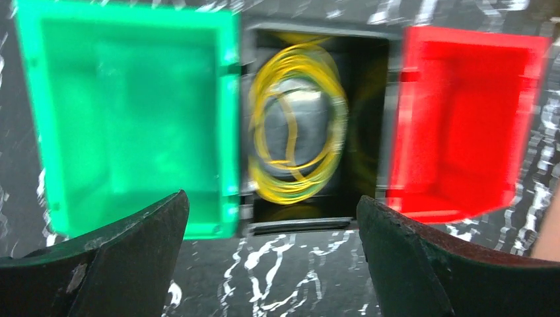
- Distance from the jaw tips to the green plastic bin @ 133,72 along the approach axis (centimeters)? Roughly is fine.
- Approximately 13 cm
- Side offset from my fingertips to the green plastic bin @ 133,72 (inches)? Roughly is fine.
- 5 in left
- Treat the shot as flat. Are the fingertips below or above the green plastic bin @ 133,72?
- Below
